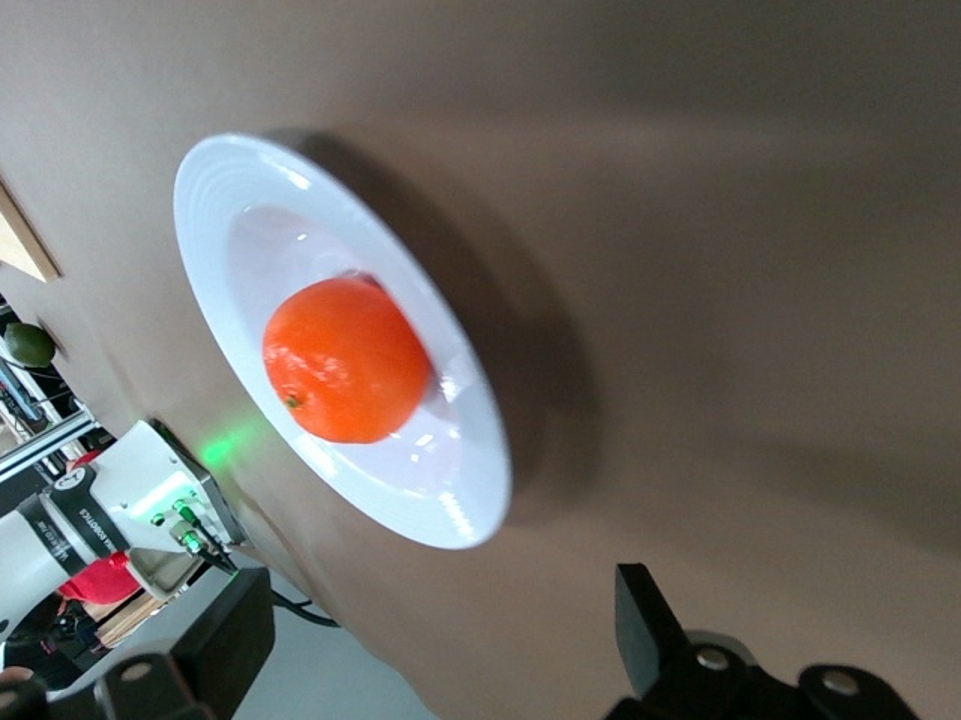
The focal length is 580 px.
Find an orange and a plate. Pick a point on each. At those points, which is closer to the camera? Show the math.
Orange: at (346, 359), depth ~ 23.1 cm
Plate: at (268, 224), depth ~ 26.6 cm
Depths: 23.1 < 26.6
Closer: orange
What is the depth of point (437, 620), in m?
0.487
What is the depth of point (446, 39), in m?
0.176
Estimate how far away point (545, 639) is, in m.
0.368
